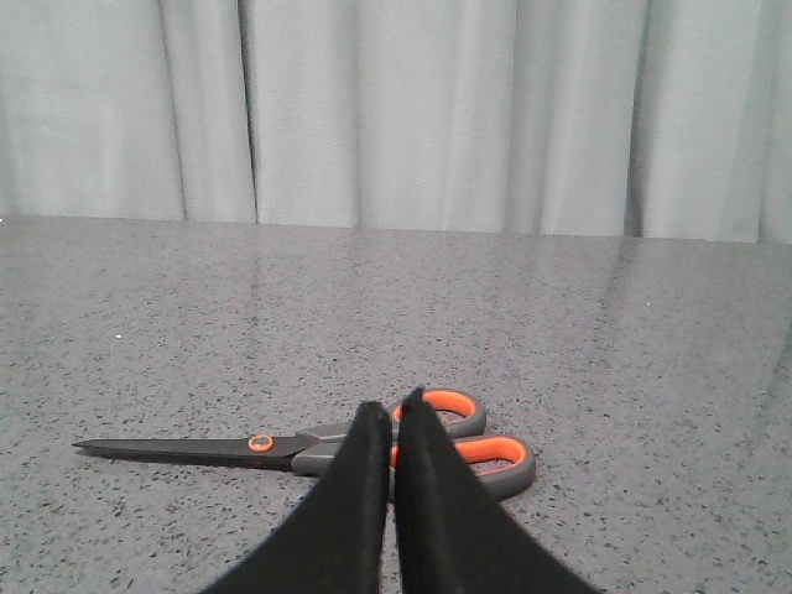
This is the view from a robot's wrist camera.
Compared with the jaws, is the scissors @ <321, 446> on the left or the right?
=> left
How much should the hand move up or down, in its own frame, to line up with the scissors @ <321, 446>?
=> 9.3 cm down
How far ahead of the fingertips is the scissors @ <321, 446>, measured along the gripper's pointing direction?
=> 12.7 cm
